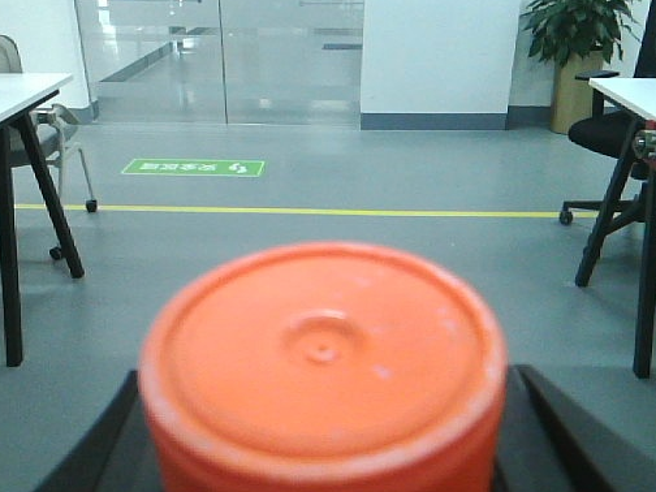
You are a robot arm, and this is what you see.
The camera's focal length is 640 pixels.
Range to point (x=608, y=93)?
a. 2.0 metres
b. 4.2 metres
a.
Range to point (x=471, y=199)?
a. 6.6 metres
b. 3.1 metres
b.
Range to point (x=522, y=268)?
a. 2.5 metres
b. 1.2 metres
a.
Range to point (x=651, y=99)?
a. 3.6 metres
b. 1.9 metres
c. 0.9 metres
b.
For this image, is point (x=406, y=419) less than 0.1 metres away from the camera?
a. No
b. Yes
b.
Estimate the real-world distance between point (x=124, y=478) and point (x=651, y=99).
a. 2.1 metres
b. 1.3 metres
a.
